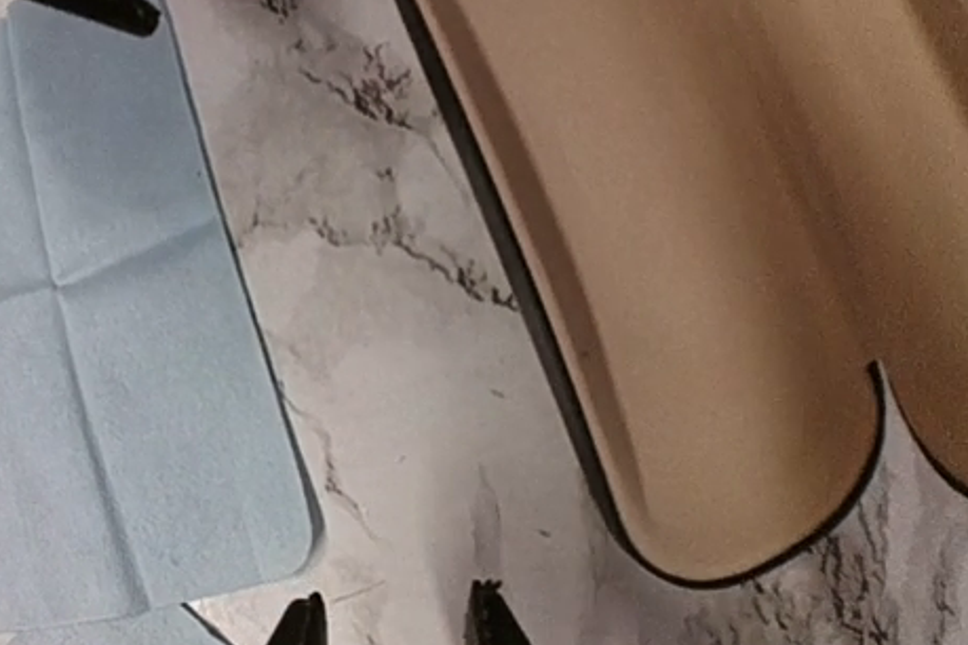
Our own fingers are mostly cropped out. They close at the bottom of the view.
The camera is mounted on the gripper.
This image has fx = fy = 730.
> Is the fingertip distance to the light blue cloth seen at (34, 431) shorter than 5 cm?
No
